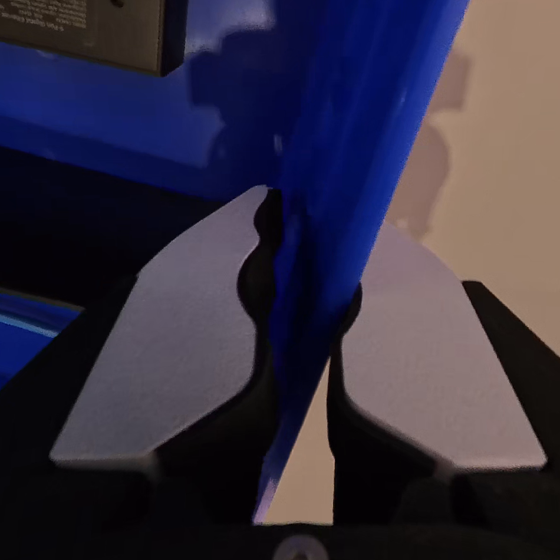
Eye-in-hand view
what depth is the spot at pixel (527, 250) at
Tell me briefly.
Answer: Around 196 millimetres.
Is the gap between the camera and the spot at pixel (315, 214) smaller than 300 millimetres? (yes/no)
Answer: Yes
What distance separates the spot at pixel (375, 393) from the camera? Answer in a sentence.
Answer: The camera is 73 millimetres from the spot at pixel (375, 393).
